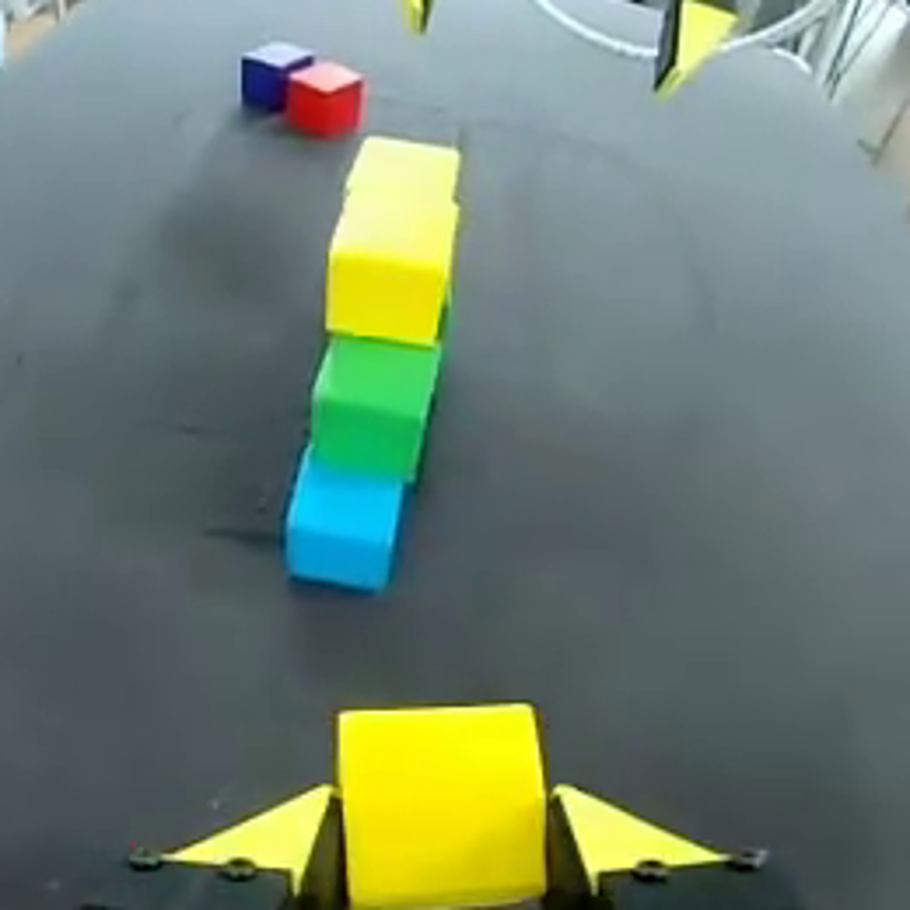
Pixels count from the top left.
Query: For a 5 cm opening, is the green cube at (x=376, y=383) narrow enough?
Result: yes
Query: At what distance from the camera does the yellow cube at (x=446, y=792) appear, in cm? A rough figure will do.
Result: 11 cm
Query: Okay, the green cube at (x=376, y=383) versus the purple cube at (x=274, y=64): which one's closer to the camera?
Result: the green cube
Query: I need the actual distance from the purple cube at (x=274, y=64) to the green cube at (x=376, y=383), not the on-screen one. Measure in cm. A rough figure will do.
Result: 28 cm
